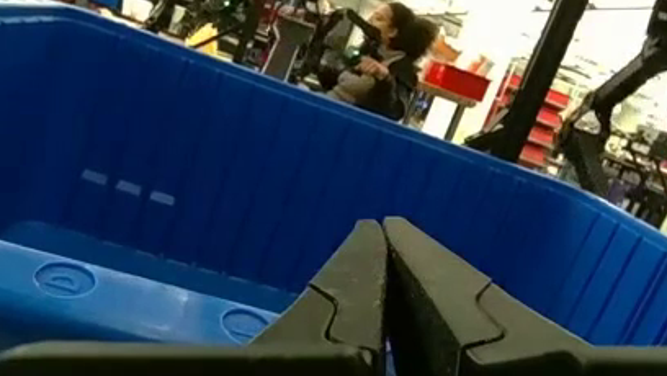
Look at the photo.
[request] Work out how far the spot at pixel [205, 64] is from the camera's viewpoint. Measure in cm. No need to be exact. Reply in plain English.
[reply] Seen from the camera, the spot at pixel [205, 64] lies at a depth of 42 centimetres.
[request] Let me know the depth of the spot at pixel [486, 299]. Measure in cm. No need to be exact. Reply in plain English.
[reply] The spot at pixel [486, 299] has a depth from the camera of 7 centimetres.
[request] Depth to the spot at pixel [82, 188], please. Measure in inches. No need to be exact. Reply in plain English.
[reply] Seen from the camera, the spot at pixel [82, 188] lies at a depth of 17 inches.
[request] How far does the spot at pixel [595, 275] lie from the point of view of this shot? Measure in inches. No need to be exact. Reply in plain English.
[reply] In this image, the depth of the spot at pixel [595, 275] is roughly 17 inches.
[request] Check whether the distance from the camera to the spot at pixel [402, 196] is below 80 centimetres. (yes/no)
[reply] Yes.
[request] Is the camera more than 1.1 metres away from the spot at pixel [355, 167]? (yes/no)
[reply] No.
